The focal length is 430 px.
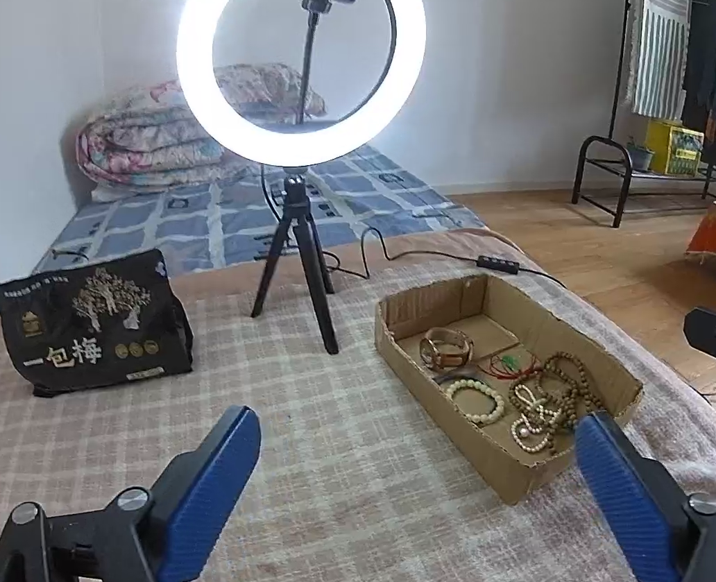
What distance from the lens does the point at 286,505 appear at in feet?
1.055

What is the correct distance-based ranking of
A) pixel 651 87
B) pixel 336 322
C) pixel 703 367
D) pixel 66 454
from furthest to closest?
pixel 651 87
pixel 703 367
pixel 336 322
pixel 66 454

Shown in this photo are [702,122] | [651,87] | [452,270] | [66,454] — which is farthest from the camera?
[702,122]

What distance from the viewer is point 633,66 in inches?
57.21

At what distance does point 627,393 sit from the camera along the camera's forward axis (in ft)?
1.139

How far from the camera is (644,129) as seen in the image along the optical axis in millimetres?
1782

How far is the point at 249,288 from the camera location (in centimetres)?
62.7

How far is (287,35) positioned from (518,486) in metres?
1.629

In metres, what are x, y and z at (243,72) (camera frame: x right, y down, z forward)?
(-0.340, -0.611, 1.069)

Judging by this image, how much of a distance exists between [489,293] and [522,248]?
3.534 feet

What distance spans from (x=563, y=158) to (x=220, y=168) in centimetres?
179.5

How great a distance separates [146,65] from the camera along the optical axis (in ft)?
4.283

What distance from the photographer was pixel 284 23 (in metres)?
1.365

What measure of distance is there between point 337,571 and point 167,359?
0.969 ft

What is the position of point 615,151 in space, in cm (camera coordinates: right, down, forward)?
(131.8, -74.3, 185.6)

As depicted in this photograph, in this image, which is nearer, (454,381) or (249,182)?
(454,381)

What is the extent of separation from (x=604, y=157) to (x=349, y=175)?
1.544 metres

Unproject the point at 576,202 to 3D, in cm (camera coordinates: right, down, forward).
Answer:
(110.1, -45.8, 194.8)

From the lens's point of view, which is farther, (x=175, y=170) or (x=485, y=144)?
(x=485, y=144)

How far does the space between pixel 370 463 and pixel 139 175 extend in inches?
42.47

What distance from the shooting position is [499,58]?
67.03 inches

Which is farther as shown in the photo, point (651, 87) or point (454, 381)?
point (651, 87)

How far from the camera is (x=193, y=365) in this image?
479mm
